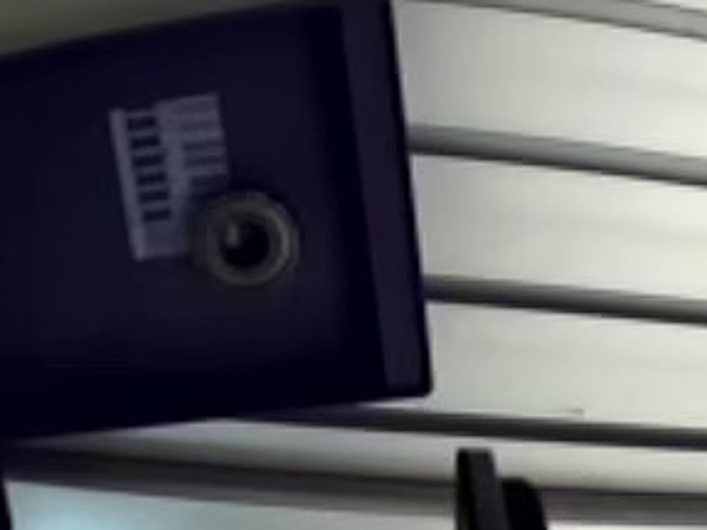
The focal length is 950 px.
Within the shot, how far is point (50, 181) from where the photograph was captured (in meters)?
0.303

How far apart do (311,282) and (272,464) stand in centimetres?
7.4

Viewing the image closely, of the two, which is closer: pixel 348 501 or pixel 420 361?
pixel 420 361

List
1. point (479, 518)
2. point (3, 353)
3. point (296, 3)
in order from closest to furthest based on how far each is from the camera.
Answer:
point (479, 518) → point (296, 3) → point (3, 353)

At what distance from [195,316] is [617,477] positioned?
166 millimetres

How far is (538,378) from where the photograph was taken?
327 mm

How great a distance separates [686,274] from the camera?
1.033 ft

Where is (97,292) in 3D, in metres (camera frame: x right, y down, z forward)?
(-0.087, 0.008, 0.313)

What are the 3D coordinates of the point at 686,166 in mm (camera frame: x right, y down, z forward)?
(114, -36, 311)

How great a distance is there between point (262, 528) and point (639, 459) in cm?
14.3

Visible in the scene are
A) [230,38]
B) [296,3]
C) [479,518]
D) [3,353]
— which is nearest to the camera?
[479,518]

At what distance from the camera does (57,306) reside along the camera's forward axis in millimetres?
315

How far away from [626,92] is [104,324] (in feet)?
0.627

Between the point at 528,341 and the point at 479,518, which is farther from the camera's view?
the point at 528,341

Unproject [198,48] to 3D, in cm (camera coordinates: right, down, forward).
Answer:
(-4.9, -6.8, 28.9)

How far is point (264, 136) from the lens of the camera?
0.975ft

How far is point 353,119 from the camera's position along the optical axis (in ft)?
0.906

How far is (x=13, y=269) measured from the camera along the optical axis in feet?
1.023

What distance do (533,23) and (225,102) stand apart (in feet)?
0.330

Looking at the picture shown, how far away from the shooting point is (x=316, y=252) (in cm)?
30.8

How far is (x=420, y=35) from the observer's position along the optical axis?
0.294 metres

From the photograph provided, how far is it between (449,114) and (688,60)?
0.269 feet
